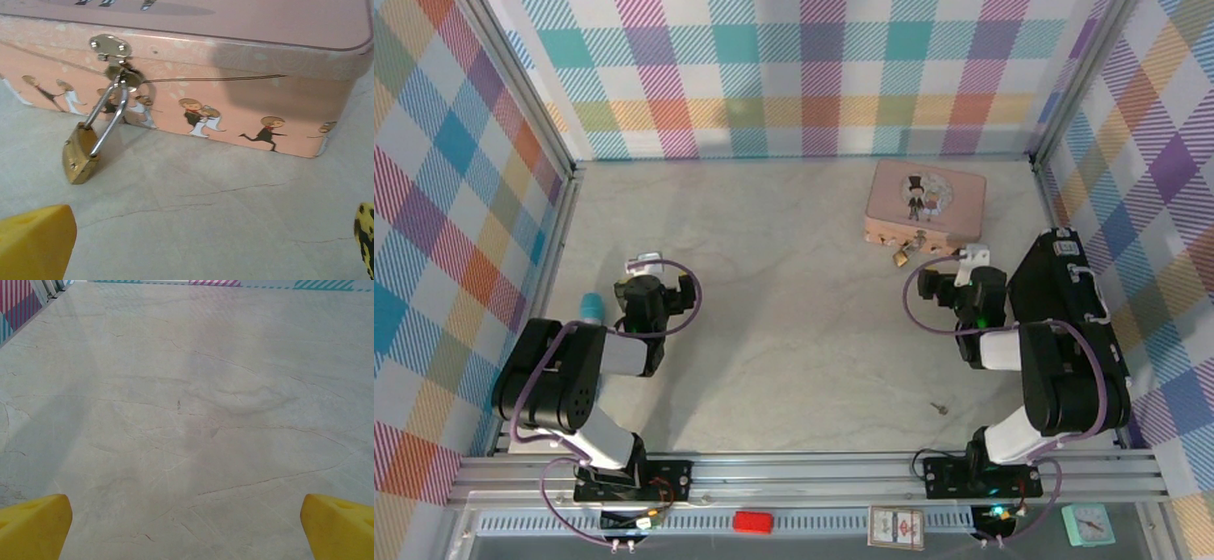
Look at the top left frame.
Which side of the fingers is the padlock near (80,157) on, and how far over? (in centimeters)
7.7 cm left.
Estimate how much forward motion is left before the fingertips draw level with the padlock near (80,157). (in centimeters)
About 6.8 cm.
